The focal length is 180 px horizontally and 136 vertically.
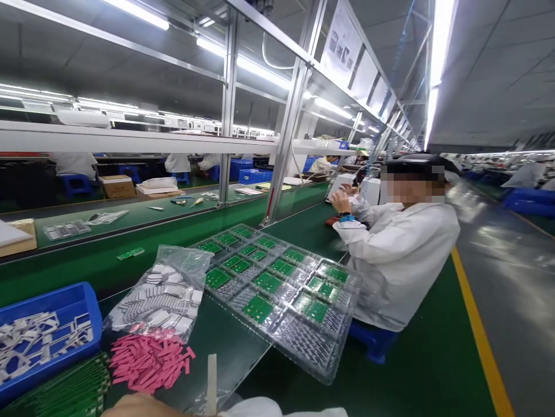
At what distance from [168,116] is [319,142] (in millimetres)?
4610

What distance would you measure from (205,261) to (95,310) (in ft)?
0.848

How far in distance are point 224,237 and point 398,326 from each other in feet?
3.193

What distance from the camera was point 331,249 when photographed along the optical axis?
99.9 cm

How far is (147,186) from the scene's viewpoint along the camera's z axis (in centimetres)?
199.8

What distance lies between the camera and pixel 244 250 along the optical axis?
0.652 meters

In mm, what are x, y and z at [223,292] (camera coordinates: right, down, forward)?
(-146, 300, 470)

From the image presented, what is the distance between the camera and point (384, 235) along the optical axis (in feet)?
2.439

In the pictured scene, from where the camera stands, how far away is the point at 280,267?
61.3cm

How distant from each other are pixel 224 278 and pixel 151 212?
698mm

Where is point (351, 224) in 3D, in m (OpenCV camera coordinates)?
(0.292, 0.088, 0.803)

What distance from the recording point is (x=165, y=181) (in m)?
2.068

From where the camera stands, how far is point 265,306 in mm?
465

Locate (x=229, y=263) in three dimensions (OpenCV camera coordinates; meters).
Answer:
(-0.159, 0.241, 0.579)

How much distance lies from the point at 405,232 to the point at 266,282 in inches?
20.48

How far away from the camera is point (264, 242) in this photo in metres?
0.736

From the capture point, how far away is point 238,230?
782mm

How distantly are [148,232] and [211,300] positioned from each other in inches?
18.58
